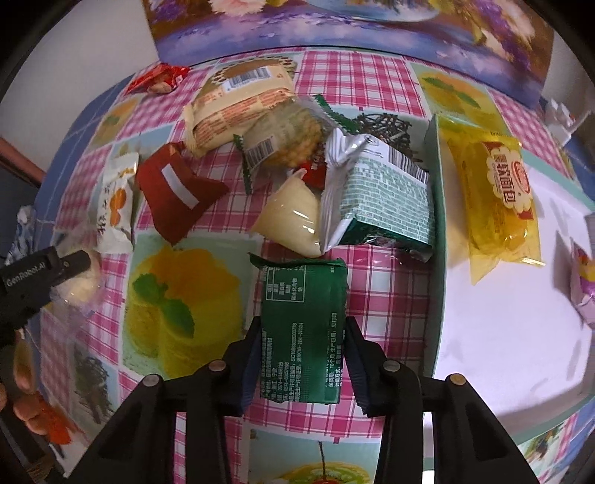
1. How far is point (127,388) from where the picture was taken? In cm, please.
I'd estimate 13 centimetres.
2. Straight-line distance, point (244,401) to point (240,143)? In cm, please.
About 17 centimetres.
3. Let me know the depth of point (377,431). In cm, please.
Approximately 11 centimetres.
